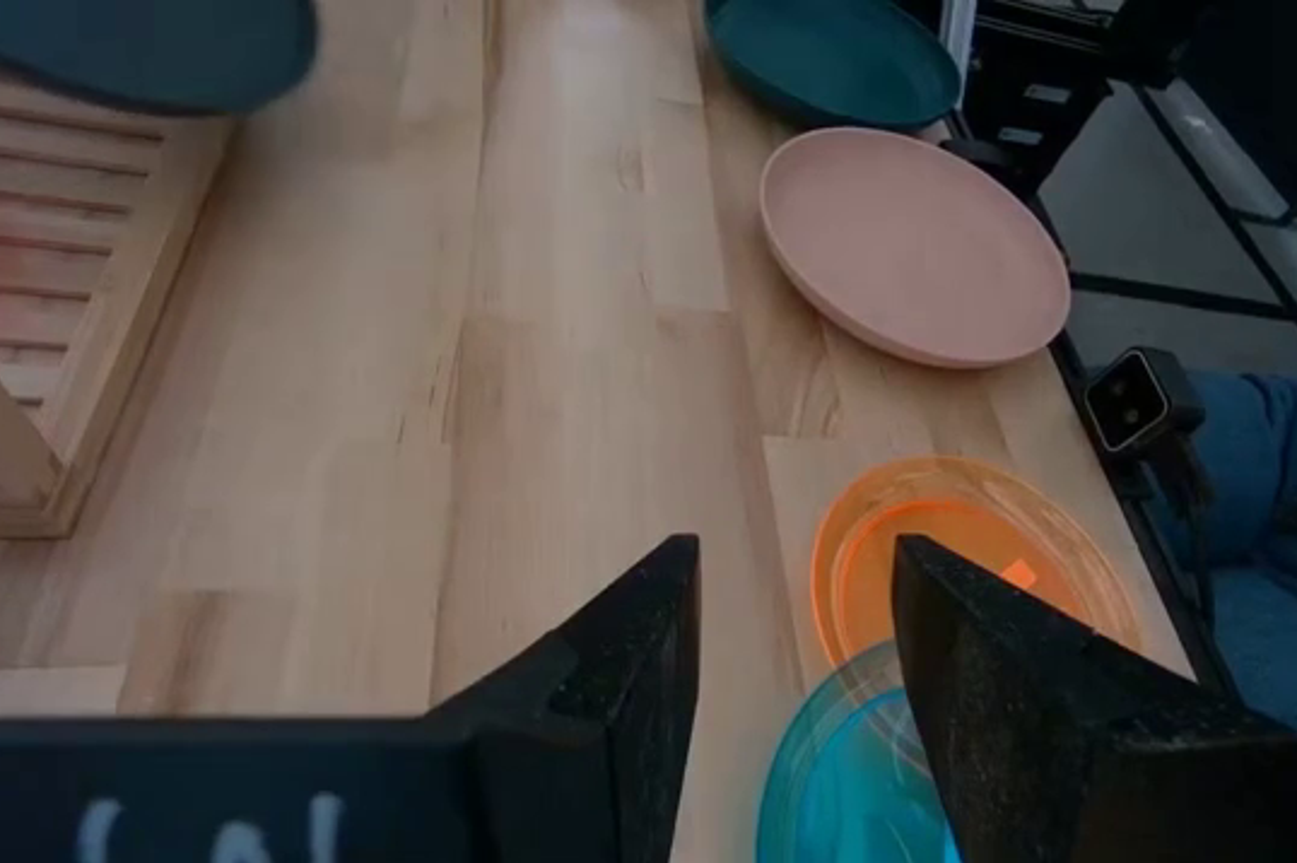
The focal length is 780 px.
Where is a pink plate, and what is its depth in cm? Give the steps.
Location: (917, 254)
Opposite edges: (764, 176), (1062, 325)
Size in pixels = √((1062 - 764)² + (325 - 176)²) = 333 px
Real size ≈ 19.7 cm
Distance = focal length × real size / size in pixels = 780 × 19.7 / 333 = 46.1 cm
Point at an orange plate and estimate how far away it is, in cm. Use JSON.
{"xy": [951, 497], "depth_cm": 38.6}
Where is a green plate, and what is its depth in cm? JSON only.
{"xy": [837, 61], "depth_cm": 60.3}
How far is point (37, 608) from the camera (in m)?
0.254
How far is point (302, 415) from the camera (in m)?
0.318
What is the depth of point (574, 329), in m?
0.384
